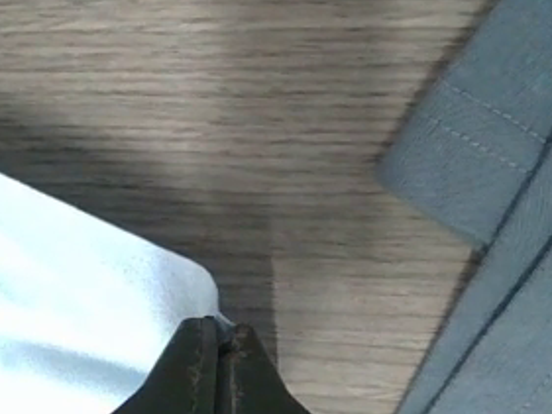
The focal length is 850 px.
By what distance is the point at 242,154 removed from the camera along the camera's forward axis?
16.0 cm

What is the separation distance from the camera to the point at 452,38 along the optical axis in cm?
14.5

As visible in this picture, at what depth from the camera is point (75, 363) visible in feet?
0.603

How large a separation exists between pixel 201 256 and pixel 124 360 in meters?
0.031

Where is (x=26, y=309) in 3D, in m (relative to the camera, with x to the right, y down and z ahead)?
(-0.054, 0.022, 0.181)

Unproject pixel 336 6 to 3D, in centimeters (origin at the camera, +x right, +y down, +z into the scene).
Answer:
(1.0, -3.4, 14.6)

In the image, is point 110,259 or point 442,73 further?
point 110,259

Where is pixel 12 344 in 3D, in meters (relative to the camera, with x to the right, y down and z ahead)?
(-0.059, 0.031, 0.186)

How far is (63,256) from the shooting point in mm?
173

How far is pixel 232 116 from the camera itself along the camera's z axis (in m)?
0.157

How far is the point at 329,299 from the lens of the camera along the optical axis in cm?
16.8

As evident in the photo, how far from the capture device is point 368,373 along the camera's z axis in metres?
0.173

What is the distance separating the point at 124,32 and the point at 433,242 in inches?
2.70

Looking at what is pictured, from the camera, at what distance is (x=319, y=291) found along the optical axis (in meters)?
0.168

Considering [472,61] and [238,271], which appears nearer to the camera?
[472,61]

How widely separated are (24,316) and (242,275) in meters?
0.051

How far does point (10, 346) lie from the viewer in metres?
0.186

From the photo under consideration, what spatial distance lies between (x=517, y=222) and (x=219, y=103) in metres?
0.057

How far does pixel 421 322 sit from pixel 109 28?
0.267 ft

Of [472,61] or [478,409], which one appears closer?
[472,61]
